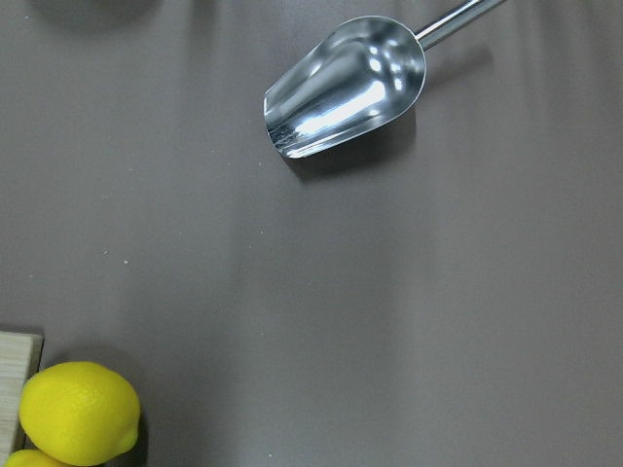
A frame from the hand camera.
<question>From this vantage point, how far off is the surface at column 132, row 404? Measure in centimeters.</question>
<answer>33.2 cm</answer>
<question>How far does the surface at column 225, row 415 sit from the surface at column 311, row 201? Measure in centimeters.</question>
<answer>19.5 cm</answer>
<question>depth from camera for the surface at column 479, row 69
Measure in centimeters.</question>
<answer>43.7 cm</answer>
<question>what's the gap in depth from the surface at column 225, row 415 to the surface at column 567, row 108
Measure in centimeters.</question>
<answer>6.3 cm</answer>
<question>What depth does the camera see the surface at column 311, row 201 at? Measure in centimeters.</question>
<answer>40.6 cm</answer>
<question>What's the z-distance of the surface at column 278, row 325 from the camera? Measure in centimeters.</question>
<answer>38.3 cm</answer>
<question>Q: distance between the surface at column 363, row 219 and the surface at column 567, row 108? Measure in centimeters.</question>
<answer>22.7 cm</answer>
